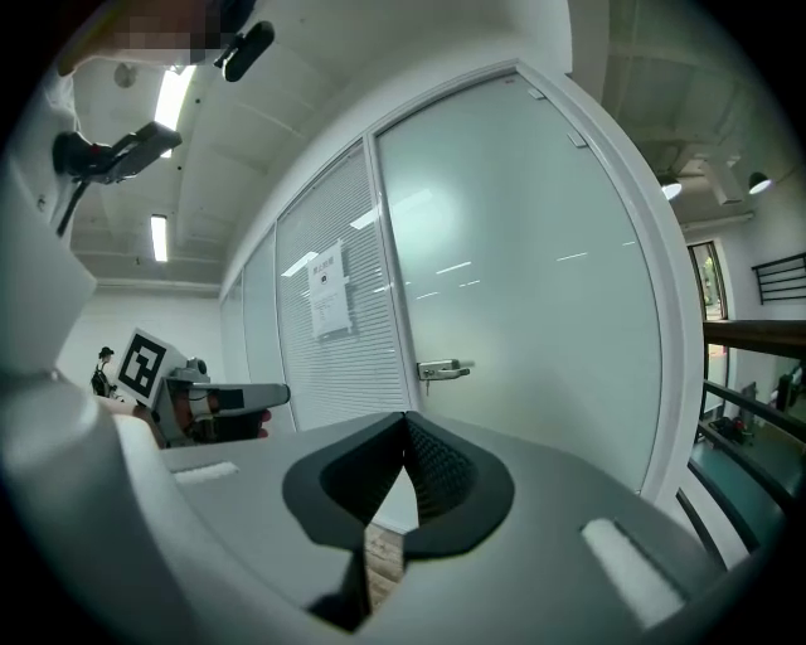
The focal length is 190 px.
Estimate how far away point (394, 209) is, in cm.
80.0
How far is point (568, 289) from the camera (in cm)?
49.3
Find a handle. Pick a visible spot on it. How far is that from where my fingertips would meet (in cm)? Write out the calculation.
Where the fingertips would meet: pixel (393, 407), depth ≈ 10.7 cm
Handle: pixel (445, 372), depth ≈ 68.3 cm
Forward = object depth - fingertip depth = 68.3 - 10.7 = 57.6 cm
Right of the fingertips ≈ 15.5 cm
Down from the fingertips ≈ 14.7 cm
Distance = √(forward² + right² + down²) = √(57.6² + 15.5² + 14.7²) = 61.4 cm
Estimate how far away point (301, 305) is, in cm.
112.6
